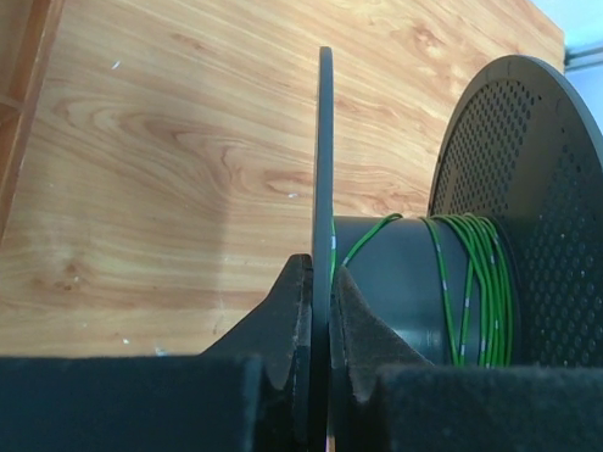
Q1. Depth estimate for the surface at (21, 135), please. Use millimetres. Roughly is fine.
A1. approx. 260 millimeters

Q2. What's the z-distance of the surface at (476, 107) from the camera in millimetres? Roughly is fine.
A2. approx. 196 millimeters

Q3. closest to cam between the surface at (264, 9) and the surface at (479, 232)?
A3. the surface at (479, 232)

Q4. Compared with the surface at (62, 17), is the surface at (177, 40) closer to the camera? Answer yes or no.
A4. no

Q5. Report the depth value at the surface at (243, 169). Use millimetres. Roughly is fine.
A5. approx. 398 millimeters

